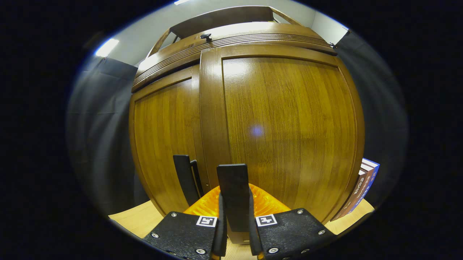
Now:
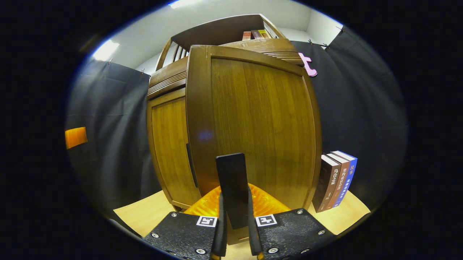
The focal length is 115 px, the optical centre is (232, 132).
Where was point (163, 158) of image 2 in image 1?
[148, 168]
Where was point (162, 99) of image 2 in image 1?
[147, 89]
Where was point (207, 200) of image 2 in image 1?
on the gripper
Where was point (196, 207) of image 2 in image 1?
on the gripper
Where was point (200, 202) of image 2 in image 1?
on the gripper
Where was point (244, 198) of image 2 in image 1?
on the gripper
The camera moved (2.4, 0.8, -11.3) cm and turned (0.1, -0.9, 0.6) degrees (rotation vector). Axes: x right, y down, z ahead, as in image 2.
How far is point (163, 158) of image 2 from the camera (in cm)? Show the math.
Same point in image 1: (148, 168)
Lens distortion: too large to triangulate
Depth ~ 35.9 cm
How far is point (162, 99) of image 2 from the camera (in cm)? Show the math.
Same point in image 1: (147, 89)
Lens distortion: too large to triangulate
Depth ~ 34.4 cm
